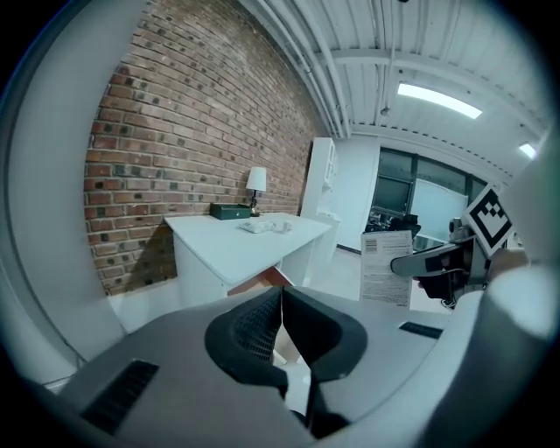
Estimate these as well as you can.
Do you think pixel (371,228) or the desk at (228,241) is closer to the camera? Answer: That's the desk at (228,241).
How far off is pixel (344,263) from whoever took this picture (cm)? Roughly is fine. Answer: Estimated at 235 centimetres.
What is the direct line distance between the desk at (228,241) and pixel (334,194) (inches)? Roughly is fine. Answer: 123 inches or so.
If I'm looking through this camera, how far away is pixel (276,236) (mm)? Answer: 704 millimetres, roughly.
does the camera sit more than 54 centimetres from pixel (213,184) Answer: Yes
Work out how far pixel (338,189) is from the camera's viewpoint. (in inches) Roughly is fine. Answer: 122 inches.
